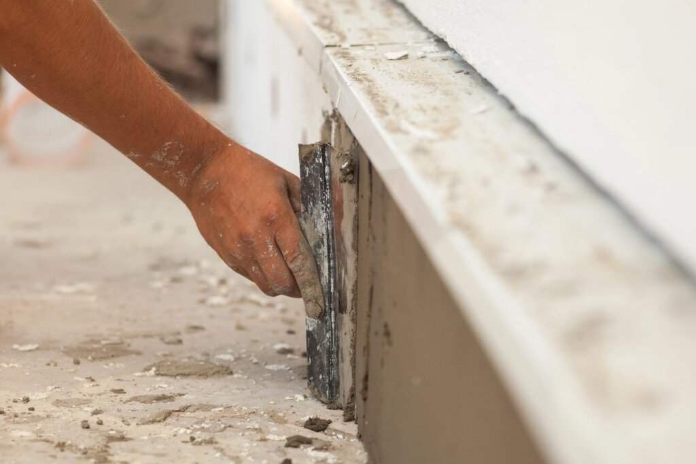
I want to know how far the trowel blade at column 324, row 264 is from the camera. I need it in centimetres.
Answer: 128.2
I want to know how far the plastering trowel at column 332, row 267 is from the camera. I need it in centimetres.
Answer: 127.8
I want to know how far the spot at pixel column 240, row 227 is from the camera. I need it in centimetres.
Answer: 131.5
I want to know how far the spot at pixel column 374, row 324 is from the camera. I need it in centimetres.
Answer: 119.4
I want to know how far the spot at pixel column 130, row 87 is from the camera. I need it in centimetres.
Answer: 129.6
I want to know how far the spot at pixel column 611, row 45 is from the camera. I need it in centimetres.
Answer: 94.7
